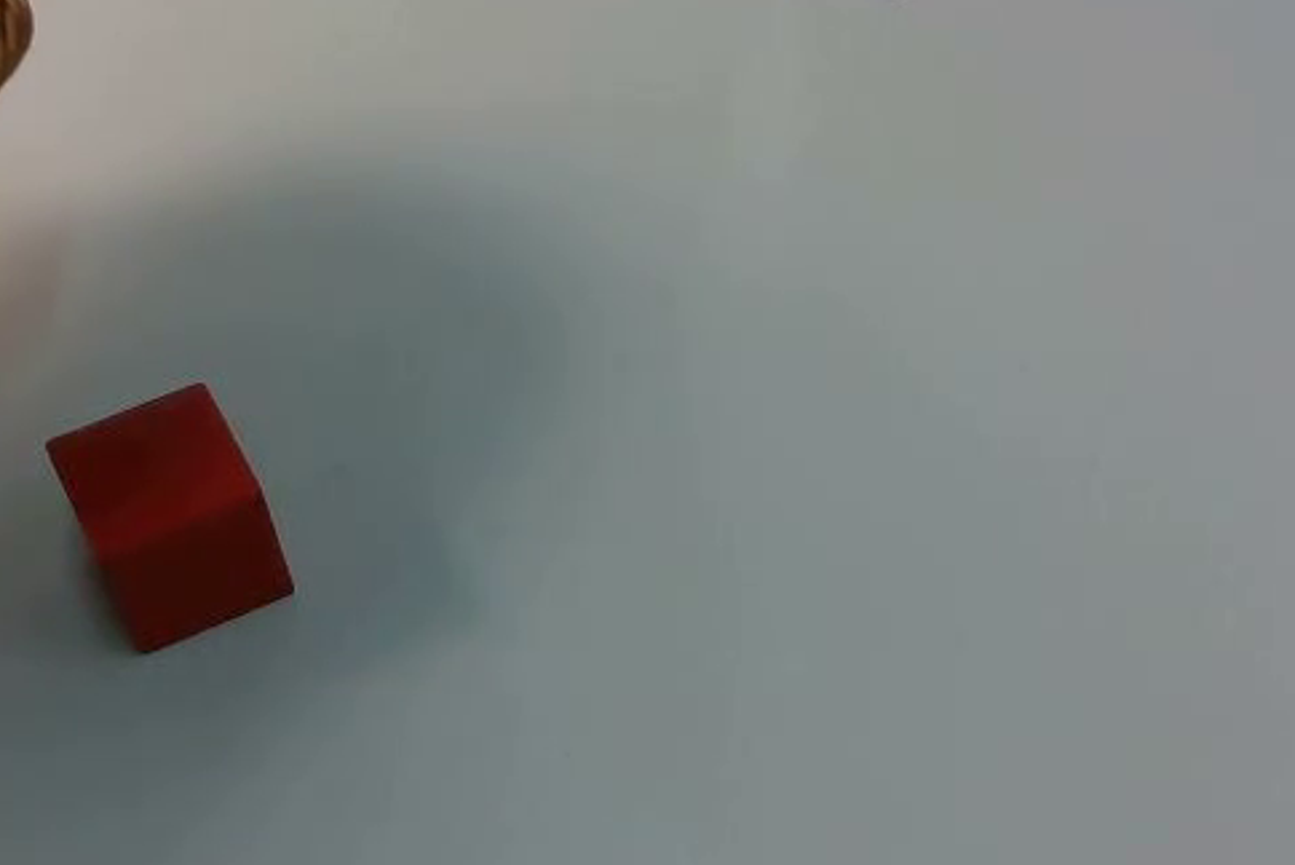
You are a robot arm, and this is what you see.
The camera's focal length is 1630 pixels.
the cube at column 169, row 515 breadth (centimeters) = 4.9
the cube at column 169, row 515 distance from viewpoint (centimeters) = 44.7
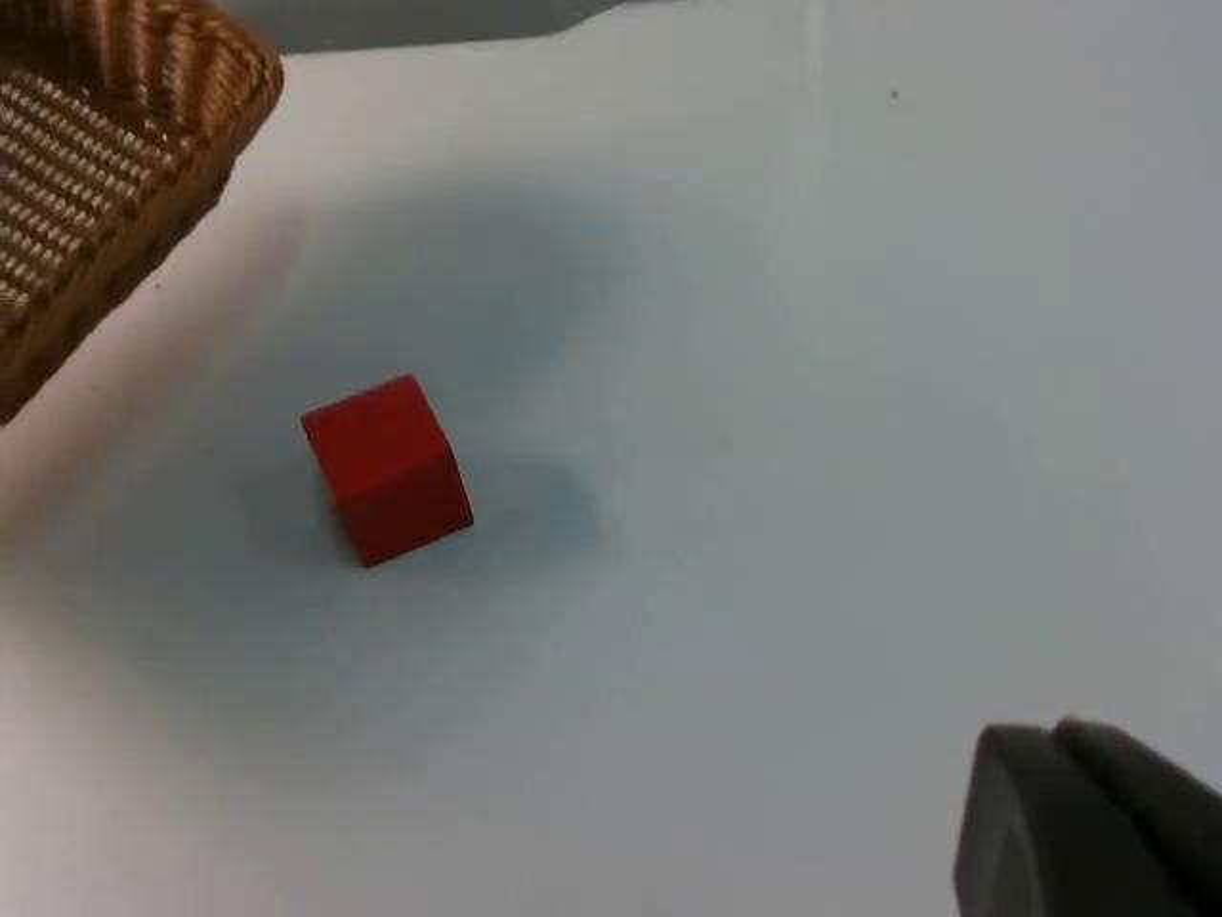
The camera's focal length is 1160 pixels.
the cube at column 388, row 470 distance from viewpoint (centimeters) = 45.0
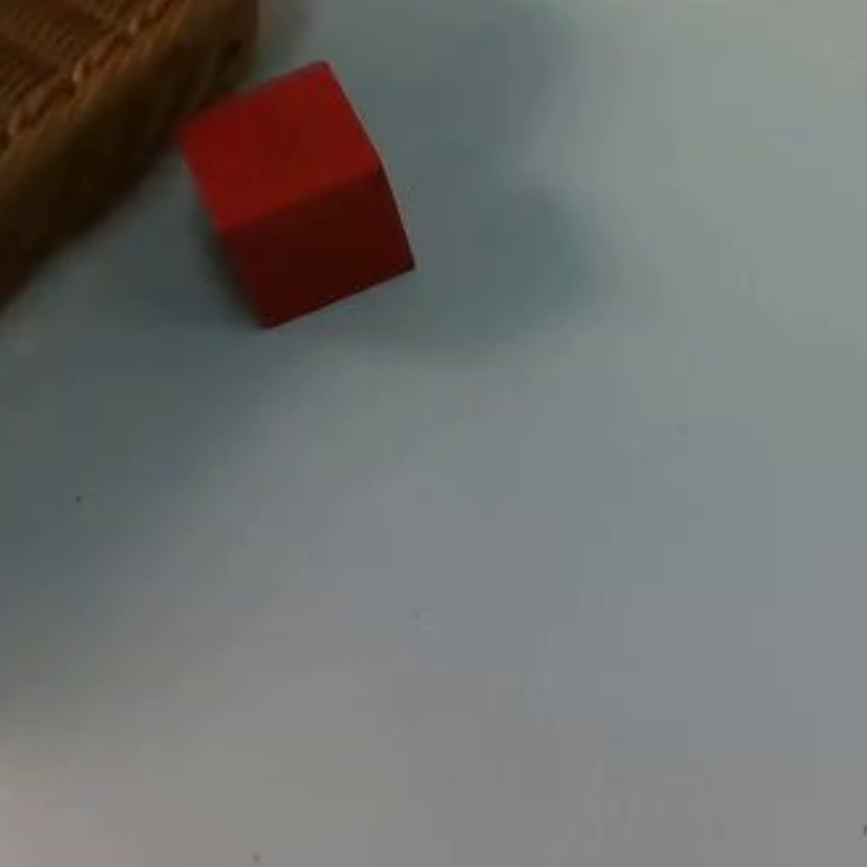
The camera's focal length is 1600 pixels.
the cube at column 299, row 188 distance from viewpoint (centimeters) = 44.8
